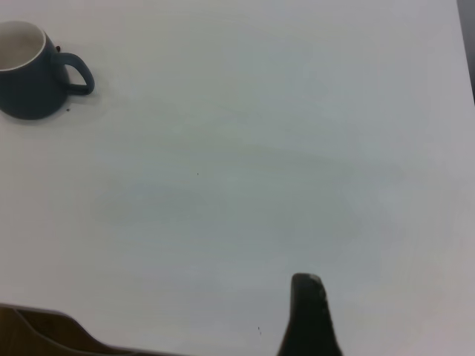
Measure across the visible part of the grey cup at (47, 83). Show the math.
Real size ~ 9.9 cm
Edges: (47, 35), (47, 116)
Size in pixels = 116 - 35 = 81 px
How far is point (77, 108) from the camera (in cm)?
57.5
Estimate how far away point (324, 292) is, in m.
0.461
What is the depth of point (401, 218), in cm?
50.8
